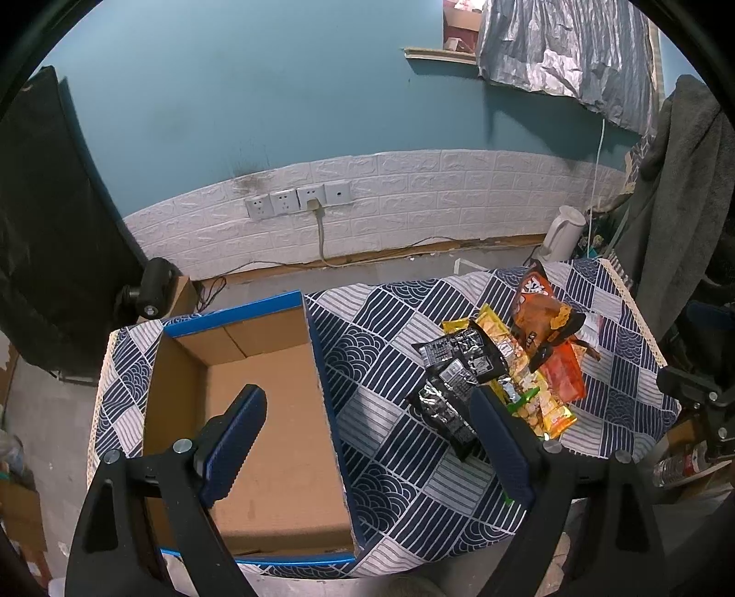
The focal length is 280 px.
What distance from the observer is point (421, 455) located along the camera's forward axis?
12.01 inches

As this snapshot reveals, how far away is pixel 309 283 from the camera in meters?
1.01

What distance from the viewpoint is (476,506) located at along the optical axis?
0.26 meters

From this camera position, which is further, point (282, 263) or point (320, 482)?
point (282, 263)

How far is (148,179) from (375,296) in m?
0.84

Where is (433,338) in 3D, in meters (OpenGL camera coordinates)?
(0.103, -0.043, -0.418)

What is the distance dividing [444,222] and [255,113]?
73.3 cm

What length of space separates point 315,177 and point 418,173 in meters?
0.32

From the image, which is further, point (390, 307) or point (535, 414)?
point (390, 307)

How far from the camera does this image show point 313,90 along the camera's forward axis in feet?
1.83

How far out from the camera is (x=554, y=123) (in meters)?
0.64

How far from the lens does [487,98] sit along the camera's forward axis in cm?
59.6

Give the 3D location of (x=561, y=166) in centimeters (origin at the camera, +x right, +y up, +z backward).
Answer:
(74.4, 54.5, -77.6)

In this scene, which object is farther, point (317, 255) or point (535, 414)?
point (317, 255)

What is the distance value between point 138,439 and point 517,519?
58.1 centimetres

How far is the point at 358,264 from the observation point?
105.1 cm

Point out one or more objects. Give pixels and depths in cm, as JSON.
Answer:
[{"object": "empty cardboard box", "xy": [276, 413], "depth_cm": 36.3}]

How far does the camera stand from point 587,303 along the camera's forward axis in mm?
442
